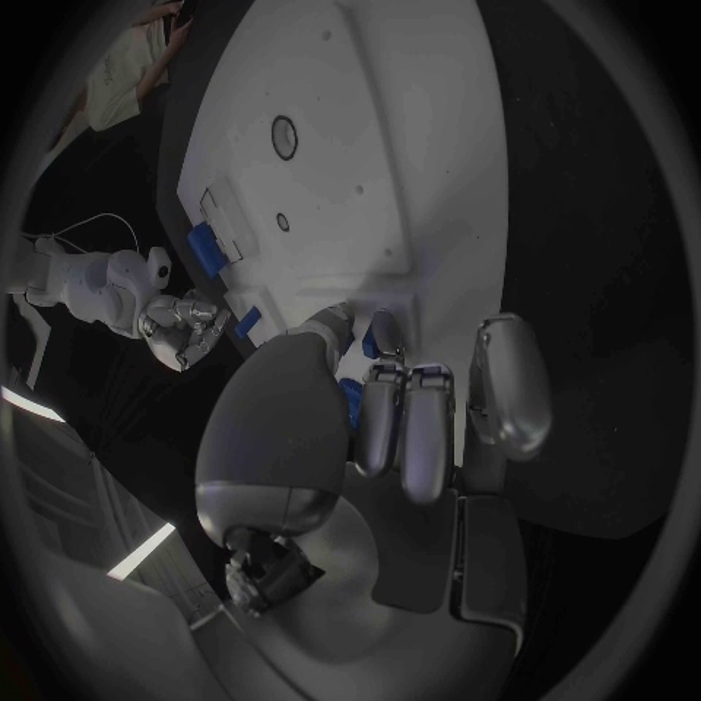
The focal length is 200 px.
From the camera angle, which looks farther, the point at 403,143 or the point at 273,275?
the point at 273,275

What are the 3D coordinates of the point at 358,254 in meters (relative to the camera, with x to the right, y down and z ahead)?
(0.003, -0.047, 0.115)

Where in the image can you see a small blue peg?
[371,341]

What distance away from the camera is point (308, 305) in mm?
179

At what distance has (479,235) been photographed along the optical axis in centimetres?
7.6

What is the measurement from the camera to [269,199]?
121 millimetres

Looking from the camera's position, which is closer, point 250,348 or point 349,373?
point 349,373

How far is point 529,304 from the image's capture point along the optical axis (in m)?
0.08

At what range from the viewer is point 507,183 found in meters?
0.06

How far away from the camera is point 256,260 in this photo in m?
0.20

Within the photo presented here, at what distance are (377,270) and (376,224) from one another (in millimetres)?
24

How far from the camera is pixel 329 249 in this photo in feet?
0.41

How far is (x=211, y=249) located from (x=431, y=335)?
27.4 cm

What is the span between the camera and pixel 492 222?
0.227 ft

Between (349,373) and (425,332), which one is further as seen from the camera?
(349,373)

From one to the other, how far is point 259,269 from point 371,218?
0.17 meters

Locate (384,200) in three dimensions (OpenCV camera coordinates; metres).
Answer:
(0.015, -0.059, 0.085)

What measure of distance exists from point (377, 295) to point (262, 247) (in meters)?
0.13
